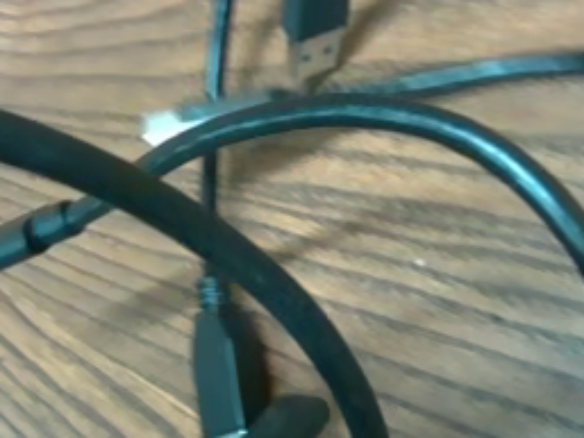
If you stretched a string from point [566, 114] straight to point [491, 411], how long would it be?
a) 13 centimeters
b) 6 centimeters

b

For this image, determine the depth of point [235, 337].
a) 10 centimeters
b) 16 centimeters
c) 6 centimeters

b

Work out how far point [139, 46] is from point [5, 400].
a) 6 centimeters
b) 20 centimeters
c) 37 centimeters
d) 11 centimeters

d

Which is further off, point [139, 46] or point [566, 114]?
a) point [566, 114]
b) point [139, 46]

b

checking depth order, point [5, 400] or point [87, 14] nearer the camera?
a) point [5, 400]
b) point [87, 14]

a

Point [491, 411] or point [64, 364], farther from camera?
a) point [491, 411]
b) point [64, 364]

b

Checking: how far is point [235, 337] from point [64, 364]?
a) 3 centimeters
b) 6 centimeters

b

